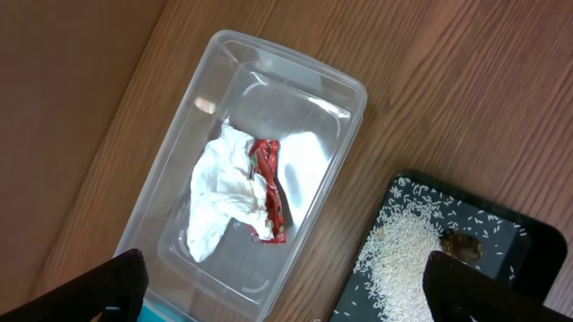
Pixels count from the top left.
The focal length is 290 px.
| the red wrapper at x=269, y=188 lateral side | Left |
| tool tip to the red wrapper at x=269, y=188 along axis | 25.3 cm |
